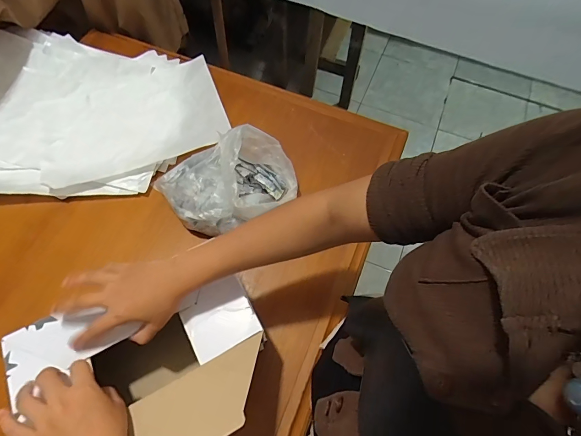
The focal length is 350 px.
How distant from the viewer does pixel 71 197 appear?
2.056 ft

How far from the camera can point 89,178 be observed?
2.041ft

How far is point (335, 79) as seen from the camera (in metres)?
1.60

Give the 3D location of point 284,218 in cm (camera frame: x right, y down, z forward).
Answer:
(-0.6, 0.1, 39.1)

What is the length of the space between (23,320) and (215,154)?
403 mm

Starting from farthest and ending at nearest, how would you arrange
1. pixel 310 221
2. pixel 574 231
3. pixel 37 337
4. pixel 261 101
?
pixel 261 101
pixel 37 337
pixel 310 221
pixel 574 231

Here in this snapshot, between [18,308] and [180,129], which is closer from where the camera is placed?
[18,308]

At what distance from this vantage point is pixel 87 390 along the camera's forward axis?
1.160ft

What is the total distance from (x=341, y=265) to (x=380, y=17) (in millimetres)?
693

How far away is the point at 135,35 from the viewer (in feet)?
2.80

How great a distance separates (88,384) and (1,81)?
66.4cm

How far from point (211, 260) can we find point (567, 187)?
1.075ft

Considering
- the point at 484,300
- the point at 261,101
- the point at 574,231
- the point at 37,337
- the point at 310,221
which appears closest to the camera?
the point at 574,231

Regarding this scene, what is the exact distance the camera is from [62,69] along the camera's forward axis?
28.75 inches

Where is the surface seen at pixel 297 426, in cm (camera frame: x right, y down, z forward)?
(0.9, 29.5, 49.5)

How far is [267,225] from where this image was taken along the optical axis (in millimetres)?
396

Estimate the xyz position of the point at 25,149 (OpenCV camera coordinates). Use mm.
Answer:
(-487, -126, 643)

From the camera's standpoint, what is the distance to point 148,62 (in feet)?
2.43

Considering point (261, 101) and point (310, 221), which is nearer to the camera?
point (310, 221)

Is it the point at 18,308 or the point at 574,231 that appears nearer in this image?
the point at 574,231

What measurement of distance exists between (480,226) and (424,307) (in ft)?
0.22

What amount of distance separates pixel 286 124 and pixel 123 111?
0.33 metres

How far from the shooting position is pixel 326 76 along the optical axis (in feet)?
5.21
